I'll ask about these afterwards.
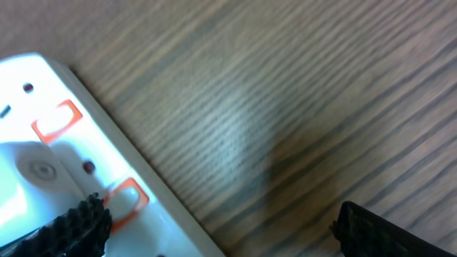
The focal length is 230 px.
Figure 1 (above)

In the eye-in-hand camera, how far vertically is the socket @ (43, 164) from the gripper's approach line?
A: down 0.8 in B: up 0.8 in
B
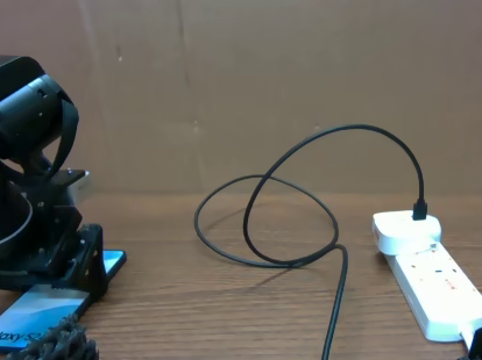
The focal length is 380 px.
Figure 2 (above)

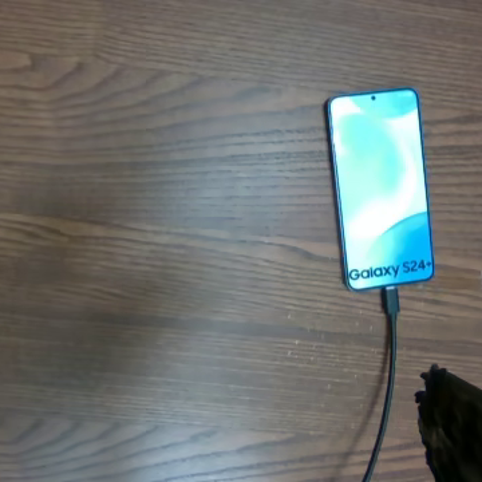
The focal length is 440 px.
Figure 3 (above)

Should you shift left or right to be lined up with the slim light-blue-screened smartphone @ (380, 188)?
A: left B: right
B
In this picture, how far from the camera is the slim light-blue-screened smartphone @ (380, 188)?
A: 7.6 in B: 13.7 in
B
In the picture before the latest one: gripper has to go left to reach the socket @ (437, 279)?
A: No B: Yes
A
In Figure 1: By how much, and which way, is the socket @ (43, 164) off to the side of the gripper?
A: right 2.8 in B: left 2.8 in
B
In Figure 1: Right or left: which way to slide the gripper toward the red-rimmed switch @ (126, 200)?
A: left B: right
A
